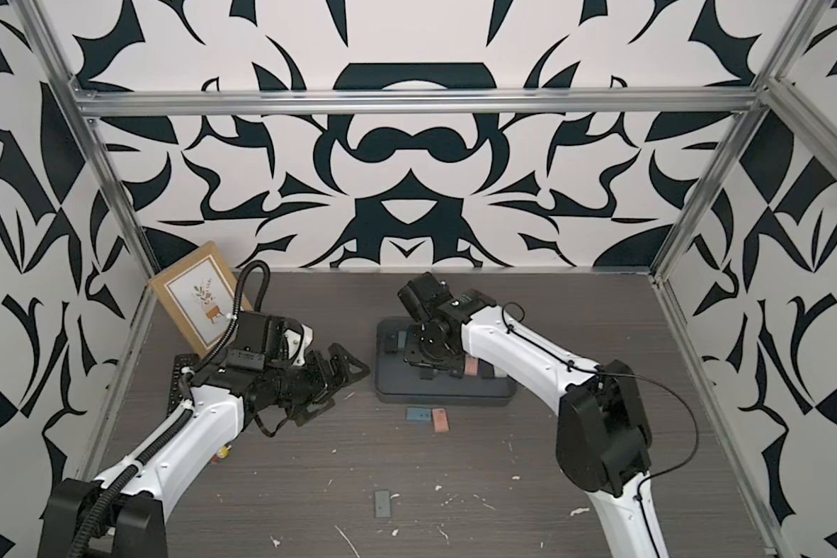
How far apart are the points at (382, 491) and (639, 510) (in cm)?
41.6
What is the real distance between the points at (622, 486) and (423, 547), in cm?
37.2
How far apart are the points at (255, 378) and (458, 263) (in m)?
0.730
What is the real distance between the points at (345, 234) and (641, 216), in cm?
64.9
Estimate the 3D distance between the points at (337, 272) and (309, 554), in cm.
64.0
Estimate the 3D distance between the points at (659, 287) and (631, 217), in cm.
20.4
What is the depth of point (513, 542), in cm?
85.7
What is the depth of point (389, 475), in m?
0.927
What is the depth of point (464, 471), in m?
0.935
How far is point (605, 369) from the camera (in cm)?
59.9
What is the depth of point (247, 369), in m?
0.686
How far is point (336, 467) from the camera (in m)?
0.939
